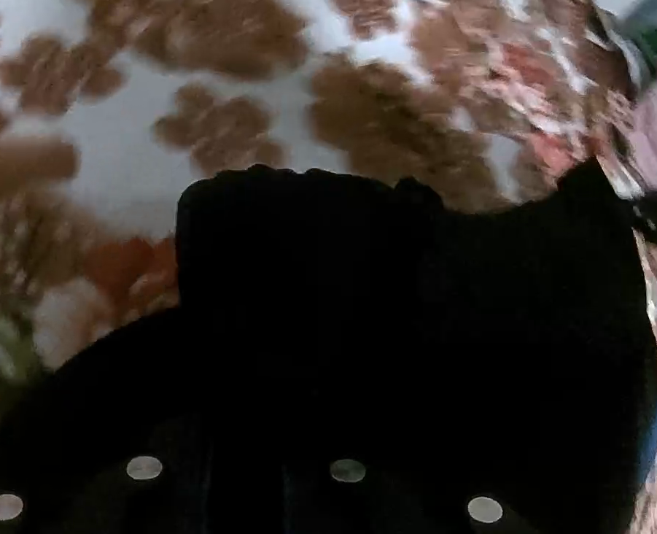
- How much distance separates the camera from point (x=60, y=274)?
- Roughly 187 mm.
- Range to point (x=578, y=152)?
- I'd estimate 626 mm.
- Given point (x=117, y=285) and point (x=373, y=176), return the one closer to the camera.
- The nearer one is point (x=117, y=285).
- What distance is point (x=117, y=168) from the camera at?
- Roughly 225 mm from the viewpoint.
